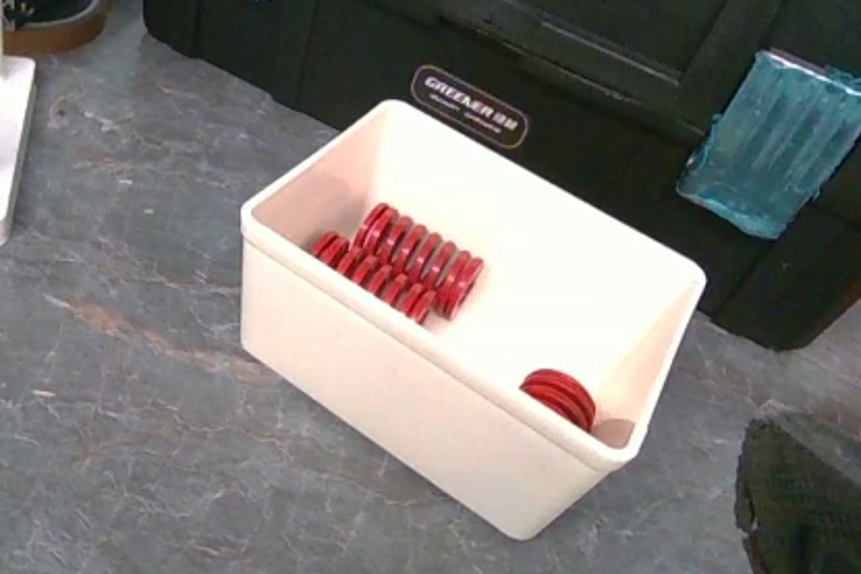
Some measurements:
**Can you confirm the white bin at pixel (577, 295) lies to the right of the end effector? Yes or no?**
Yes

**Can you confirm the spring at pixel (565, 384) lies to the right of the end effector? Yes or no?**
Yes

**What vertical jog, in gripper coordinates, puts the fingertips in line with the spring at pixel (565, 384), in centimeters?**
12.5 cm down

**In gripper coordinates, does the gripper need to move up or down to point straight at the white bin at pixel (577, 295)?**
Down

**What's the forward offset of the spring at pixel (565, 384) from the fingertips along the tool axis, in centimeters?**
About 16.3 cm

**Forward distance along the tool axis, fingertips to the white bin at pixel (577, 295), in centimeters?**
About 20.6 cm

